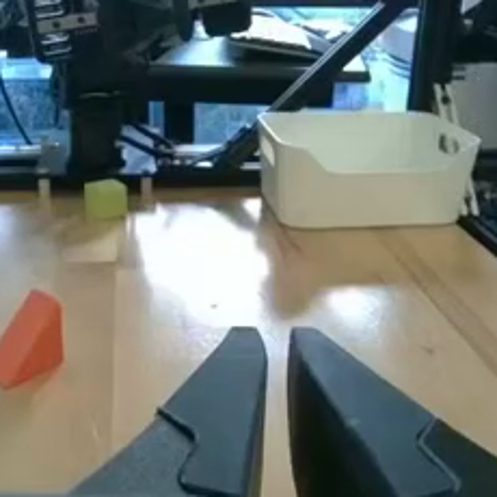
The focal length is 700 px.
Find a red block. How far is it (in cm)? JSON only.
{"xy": [29, 351], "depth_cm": 42.0}
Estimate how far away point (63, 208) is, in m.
0.699
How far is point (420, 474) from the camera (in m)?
0.062
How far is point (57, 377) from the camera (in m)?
0.426
